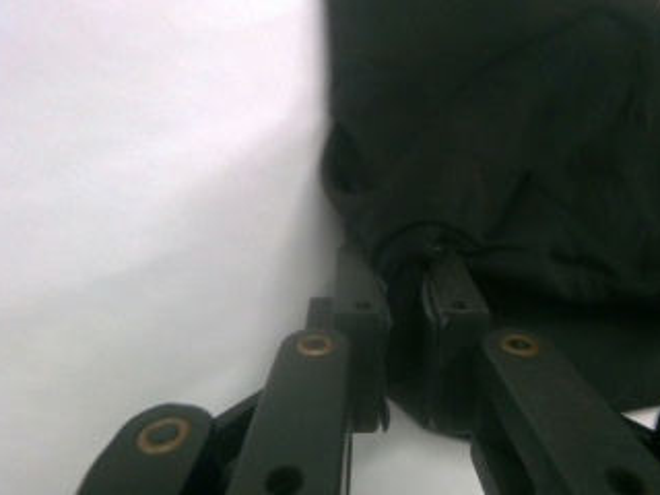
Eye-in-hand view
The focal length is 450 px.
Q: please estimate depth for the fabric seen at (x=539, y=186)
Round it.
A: 17 centimeters
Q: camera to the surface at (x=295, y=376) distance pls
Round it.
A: 7 centimeters
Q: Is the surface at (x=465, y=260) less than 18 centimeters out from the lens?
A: Yes
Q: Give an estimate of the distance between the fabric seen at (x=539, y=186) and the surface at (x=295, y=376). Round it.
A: 14 centimeters
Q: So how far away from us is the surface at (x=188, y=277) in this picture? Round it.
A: 11 centimeters
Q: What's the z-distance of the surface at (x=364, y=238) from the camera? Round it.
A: 11 centimeters
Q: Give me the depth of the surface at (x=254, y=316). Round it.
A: 11 centimeters
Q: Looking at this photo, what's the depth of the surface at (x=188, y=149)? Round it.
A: 12 centimeters
